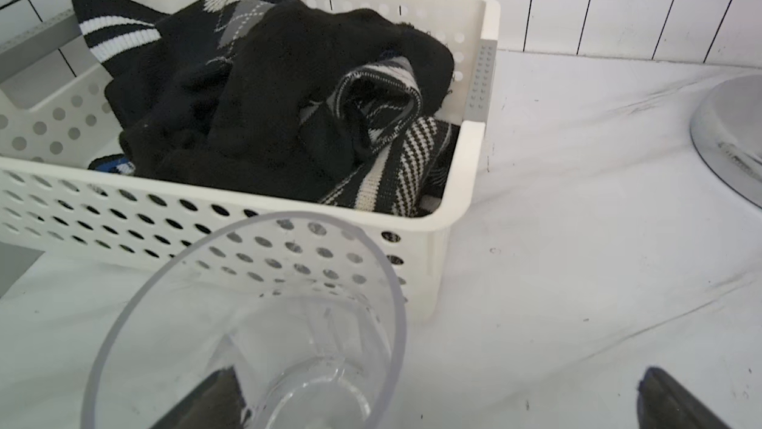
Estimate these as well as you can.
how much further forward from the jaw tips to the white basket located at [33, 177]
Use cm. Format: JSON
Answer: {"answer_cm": 10.1}
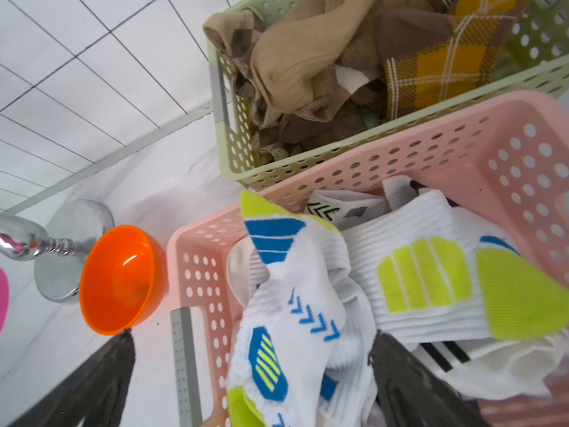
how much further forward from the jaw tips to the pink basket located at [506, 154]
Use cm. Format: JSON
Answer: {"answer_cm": 12.8}
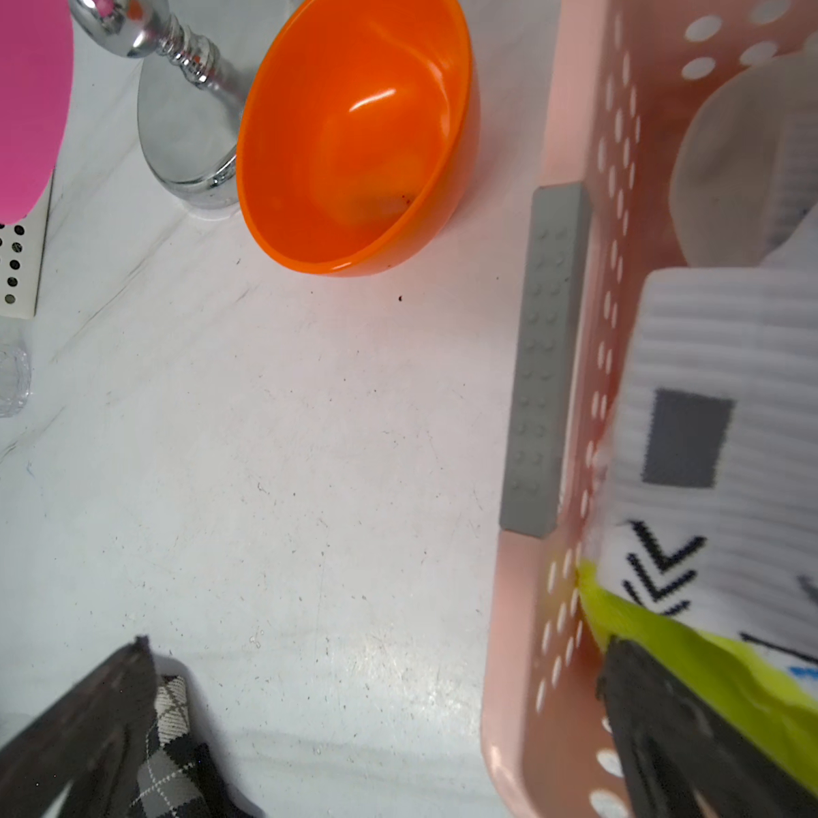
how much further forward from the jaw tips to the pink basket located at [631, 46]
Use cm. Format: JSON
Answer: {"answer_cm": 8.8}
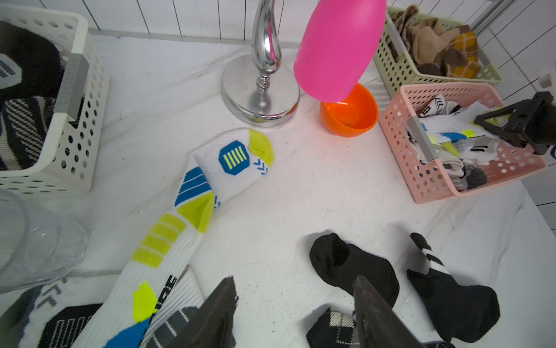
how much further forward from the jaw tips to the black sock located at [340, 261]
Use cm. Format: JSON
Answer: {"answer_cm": 13.3}
